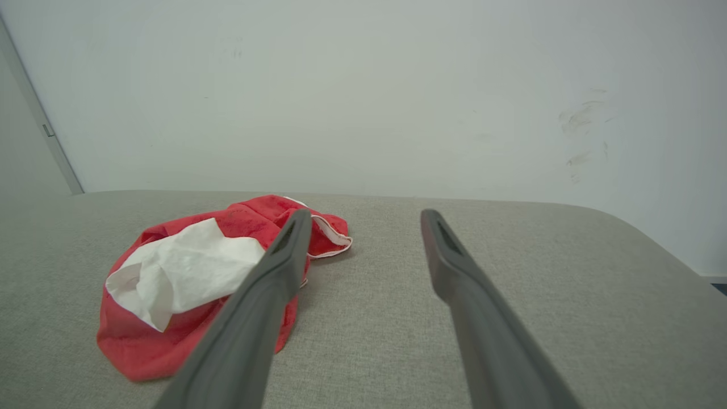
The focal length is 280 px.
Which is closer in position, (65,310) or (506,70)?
(65,310)

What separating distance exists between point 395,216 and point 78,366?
1.219 feet

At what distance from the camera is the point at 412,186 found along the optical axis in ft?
2.245

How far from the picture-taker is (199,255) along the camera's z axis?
8.10 inches

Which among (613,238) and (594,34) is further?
(594,34)

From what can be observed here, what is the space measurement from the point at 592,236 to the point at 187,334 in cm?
48.3

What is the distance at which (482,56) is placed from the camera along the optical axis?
540mm

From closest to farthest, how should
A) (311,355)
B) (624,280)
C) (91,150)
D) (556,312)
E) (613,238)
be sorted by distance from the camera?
(311,355), (556,312), (624,280), (613,238), (91,150)

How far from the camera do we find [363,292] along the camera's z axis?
10.99 inches

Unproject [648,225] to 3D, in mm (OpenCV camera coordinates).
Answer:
(690, 57, 635)

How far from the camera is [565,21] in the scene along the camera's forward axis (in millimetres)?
493

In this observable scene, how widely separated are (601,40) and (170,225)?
75.4cm

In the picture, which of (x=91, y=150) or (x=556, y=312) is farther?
(x=91, y=150)

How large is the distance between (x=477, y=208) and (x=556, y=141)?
307mm

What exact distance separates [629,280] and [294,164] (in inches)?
25.65

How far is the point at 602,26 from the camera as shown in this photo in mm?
487

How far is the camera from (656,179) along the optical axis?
0.587 m

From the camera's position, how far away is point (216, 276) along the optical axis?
204mm

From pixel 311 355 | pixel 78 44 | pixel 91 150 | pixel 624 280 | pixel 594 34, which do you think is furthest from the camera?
pixel 91 150

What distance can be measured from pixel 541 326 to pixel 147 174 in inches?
38.87

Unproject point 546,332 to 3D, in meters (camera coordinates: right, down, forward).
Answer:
(0.161, 0.114, 0.236)

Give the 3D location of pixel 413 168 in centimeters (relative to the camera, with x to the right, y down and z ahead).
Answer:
(12.5, -8.1, 66.4)

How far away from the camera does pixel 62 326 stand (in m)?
0.249
